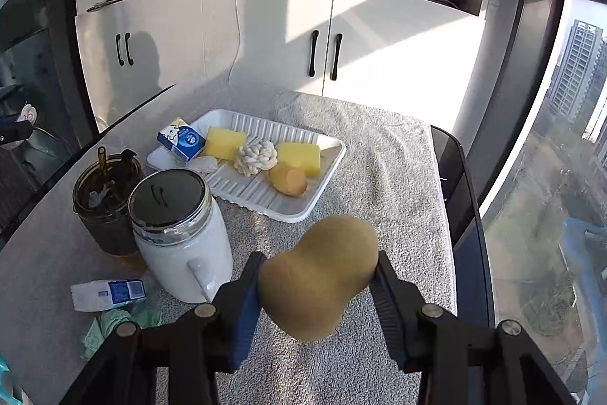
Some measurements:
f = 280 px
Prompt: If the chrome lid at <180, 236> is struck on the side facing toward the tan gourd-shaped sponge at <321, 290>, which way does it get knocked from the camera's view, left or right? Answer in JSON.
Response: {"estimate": "left"}

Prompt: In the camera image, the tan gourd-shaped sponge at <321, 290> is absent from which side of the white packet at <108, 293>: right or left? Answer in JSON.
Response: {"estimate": "left"}

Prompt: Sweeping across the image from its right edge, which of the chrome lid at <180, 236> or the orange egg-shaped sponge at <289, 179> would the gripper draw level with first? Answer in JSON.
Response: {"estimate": "the orange egg-shaped sponge"}

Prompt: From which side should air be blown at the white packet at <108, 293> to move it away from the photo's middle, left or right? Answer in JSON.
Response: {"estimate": "right"}

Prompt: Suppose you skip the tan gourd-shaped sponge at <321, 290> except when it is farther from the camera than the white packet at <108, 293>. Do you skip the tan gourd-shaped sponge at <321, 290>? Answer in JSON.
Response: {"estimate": "yes"}

